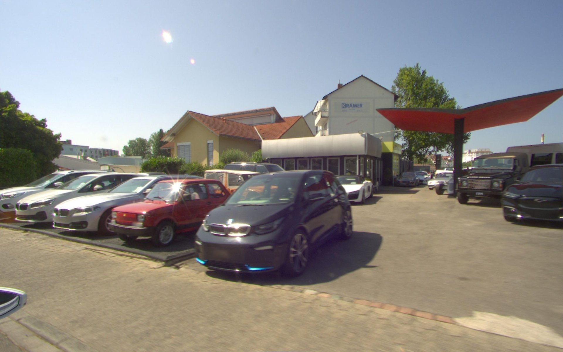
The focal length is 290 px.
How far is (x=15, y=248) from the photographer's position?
6.30 m

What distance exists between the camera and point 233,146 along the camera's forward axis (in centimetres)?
2679

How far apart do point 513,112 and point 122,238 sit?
16.9m

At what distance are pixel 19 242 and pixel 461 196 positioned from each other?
14647 millimetres

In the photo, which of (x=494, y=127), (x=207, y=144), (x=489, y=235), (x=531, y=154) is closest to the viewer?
(x=489, y=235)

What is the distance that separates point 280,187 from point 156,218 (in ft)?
8.55

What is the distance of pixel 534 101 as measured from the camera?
1193cm

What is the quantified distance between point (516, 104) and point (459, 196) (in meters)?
4.33

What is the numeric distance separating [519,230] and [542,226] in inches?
37.6

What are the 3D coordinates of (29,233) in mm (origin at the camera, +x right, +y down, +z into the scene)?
(-6527, 1304, 7450)

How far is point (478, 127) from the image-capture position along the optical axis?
17.1 metres

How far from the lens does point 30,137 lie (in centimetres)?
1518

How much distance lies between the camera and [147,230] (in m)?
5.53

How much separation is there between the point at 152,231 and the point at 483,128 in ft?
65.4

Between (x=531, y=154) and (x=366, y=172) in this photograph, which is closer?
(x=531, y=154)

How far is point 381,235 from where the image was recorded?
6933mm

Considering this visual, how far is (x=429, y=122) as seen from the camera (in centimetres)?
1572

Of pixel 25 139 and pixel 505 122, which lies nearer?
pixel 25 139

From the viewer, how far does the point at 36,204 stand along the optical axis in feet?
27.2

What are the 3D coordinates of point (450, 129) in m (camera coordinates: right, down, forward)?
(10.07, -2.97, 17.18)

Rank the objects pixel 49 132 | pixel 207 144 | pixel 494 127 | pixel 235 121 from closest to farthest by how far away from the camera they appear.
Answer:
pixel 49 132, pixel 494 127, pixel 207 144, pixel 235 121

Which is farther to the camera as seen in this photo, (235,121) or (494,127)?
(235,121)

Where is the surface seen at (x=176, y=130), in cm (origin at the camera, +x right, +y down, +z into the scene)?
(-1017, -466, 2774)
